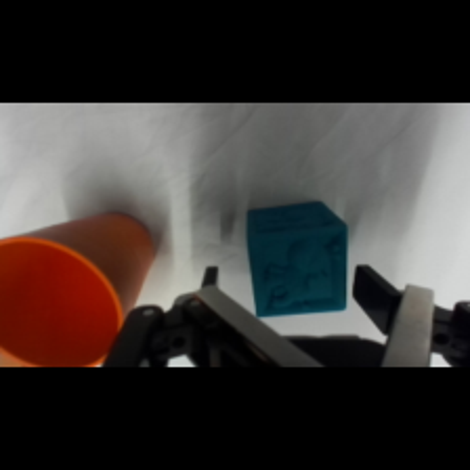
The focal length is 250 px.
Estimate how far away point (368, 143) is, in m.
0.17
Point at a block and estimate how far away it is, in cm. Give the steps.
Position in the image: (296, 254)
Edges: (251, 262), (347, 255)
Apparent size = √((347 - 251)² + (262 - 255)²) = 96 px
True size ≈ 5.3 cm
Depth = focal length · true size / apparent size = 250 · 5.3 / 96 = 13.8 cm
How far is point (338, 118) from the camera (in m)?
0.17
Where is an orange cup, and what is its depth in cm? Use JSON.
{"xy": [68, 290], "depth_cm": 17.7}
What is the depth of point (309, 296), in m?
0.15
